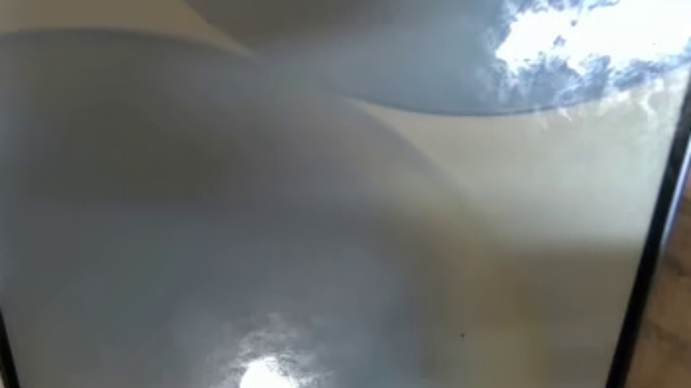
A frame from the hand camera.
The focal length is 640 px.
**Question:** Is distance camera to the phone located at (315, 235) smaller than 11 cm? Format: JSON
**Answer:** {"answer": true}

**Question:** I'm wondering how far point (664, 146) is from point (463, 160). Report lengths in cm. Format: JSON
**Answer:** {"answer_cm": 2}

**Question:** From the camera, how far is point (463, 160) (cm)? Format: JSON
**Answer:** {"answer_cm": 7}

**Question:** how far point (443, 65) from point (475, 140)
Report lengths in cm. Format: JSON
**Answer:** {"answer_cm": 1}

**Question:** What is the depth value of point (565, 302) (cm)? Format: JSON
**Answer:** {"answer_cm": 8}

